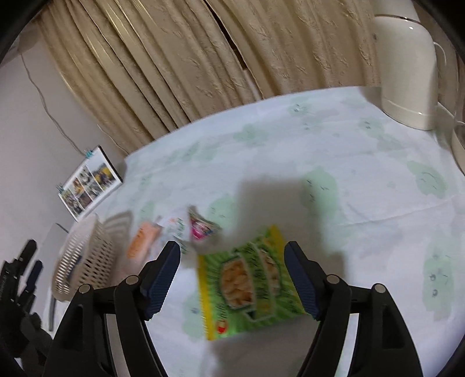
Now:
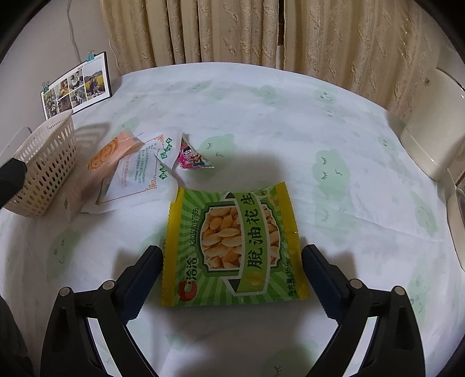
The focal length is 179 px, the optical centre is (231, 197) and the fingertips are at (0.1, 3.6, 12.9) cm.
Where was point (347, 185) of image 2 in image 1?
[336, 198]
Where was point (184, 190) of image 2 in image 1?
[203, 256]
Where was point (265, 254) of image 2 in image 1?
[268, 287]
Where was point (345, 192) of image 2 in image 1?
[336, 206]
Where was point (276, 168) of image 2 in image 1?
[269, 210]
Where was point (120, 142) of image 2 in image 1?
[145, 232]
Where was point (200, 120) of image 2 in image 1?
[201, 188]
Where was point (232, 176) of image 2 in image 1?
[236, 231]
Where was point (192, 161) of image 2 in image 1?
[203, 231]
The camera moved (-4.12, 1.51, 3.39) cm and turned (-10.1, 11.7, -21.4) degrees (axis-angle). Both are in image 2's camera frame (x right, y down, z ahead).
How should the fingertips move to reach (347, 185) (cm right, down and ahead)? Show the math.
Same point in image 1: (336, 198)
Lens distortion: too large to triangulate
Depth by eye ≈ 14.8 cm
Right of the camera ≈ 11.3 cm
Down from the camera ≈ -1.1 cm
Offset = (right, down, depth) − fingertips = (11.3, -1.1, 14.8) − (0.1, 3.6, 12.9) = (11.2, -4.7, 1.9) cm
If I closed now, would that point be between the fingertips? no
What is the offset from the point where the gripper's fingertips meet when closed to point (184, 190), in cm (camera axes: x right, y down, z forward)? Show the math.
Same point in image 1: (203, 256)
Lens distortion: small
With the camera's turn undone = (203, 256) rotated by (10.1, -11.7, 21.4) degrees = (151, 205)
Disparity in x = 151 − 184 = -33 px
Pixels from centre = 151 − 231 = -80 px
Depth = (focal length × move right − pixels from centre × move ahead) ÷ disparity = (179 × (-4.12) − (-80) × 3.39) ÷ (-33) = (-737.48 − (-271.2)) ÷ (-33) = -466.28 ÷ (-33) = 14.1 cm
Right of the camera = (x − centre x) × depth ÷ focal length = (184 − 231) × 14.1 ÷ 179 = -3.7 cm
Down from the camera = (y − centre y) × depth ÷ focal length = (190 − 197) × 14.1 ÷ 179 = -0.6 cm
Offset = (right, down, depth) − fingertips = (-3.7, -0.6, 14.1) − (0.1, 3.6, 12.9) = (-3.8, -4.2, 1.2) cm
If I closed now, would that point be between the fingertips? no
